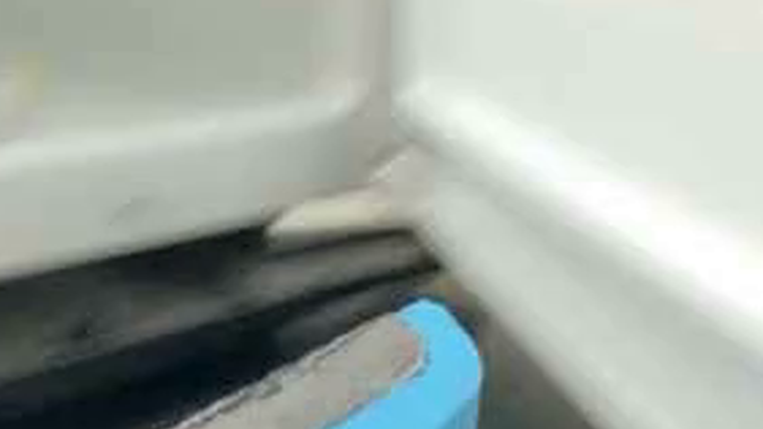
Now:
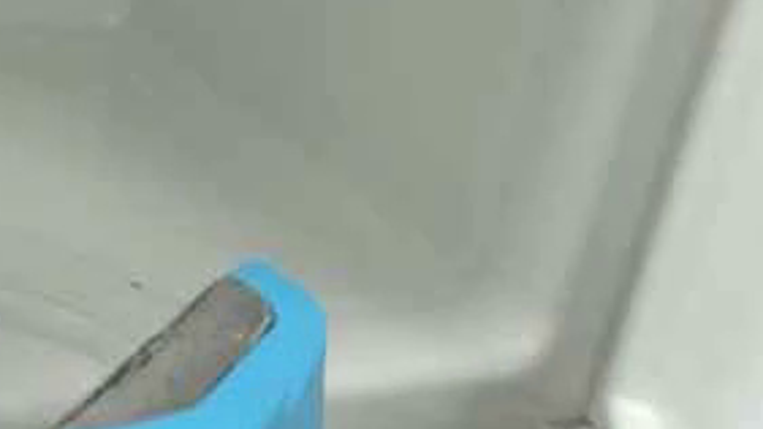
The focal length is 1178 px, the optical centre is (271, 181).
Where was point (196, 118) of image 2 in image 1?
[69, 61]
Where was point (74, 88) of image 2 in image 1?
out of view
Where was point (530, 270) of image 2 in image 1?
[336, 54]
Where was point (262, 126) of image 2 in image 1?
[120, 54]
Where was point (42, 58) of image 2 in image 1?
out of view
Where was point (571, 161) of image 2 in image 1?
out of view
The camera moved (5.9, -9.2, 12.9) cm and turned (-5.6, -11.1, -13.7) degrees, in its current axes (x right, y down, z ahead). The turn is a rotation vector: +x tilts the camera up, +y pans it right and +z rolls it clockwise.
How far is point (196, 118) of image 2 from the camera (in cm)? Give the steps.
Same point in image 1: (69, 61)
Lens distortion: small
With the camera's turn undone = (69, 61) rotated by (5.6, 11.1, 13.7) degrees = (344, -72)
Disparity in y = -72 - 118 = -190 px
Pixels from centre = -72 - 181 = -253 px
Depth = (focal length * move down - pixels from centre * move ahead) / disparity = (1178 * (-9.2) - (-253) * 12.9) / (-190) = (-10837.6 - (-3263.7)) / (-190) = -7573.9 / (-190) = 39.9 cm
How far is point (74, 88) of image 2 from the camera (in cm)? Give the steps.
Same point in image 1: out of view, so can't triangulate
Depth ~ 41.0 cm
